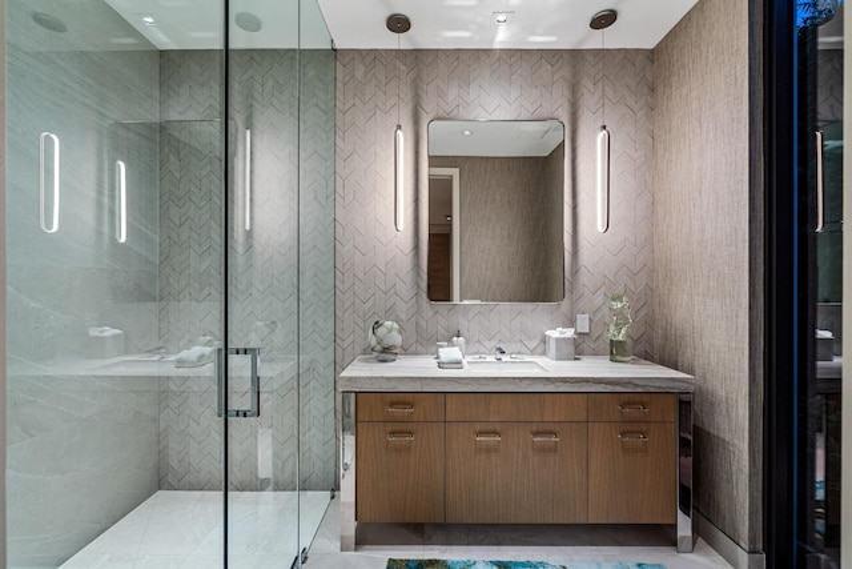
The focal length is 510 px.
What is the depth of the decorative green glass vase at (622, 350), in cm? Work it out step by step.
Opposite edges: (609, 350), (632, 350)
Real span: about 12.4 cm
Span in the image = 632 - 609 = 23 px
Depth = focal length * real span / span in the image = 510 * 12.4 / 23 = 275.0 cm
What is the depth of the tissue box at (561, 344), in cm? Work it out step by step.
Opposite edges: (560, 327), (560, 360)
Real span: about 18.1 cm
Span in the image = 360 - 327 = 33 px
Depth = focal length * real span / span in the image = 510 * 18.1 / 33 = 279.7 cm
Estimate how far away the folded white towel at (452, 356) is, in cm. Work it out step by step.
Opposite edges: (437, 357), (464, 357)
Real span: about 13.6 cm
Span in the image = 464 - 437 = 27 px
Depth = focal length * real span / span in the image = 510 * 13.6 / 27 = 256.9 cm
